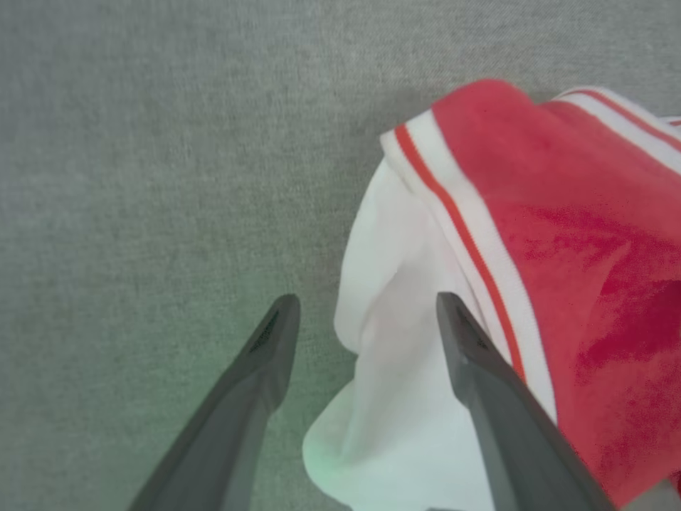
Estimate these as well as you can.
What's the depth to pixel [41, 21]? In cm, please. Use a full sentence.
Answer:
Pixel [41, 21] lies at roughly 11.8 cm from the camera.
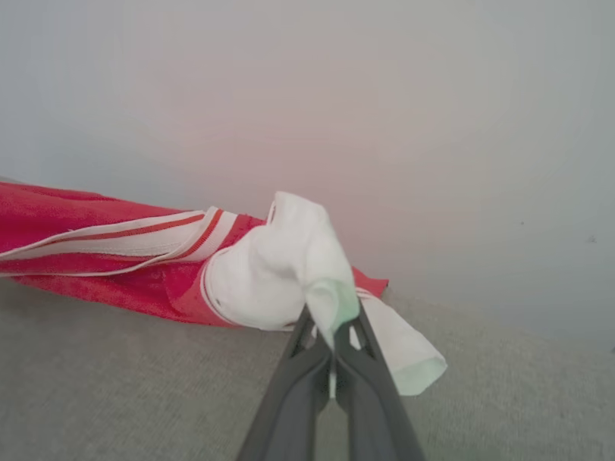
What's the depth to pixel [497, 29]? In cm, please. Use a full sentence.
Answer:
Pixel [497, 29] lies at roughly 25.3 cm from the camera.
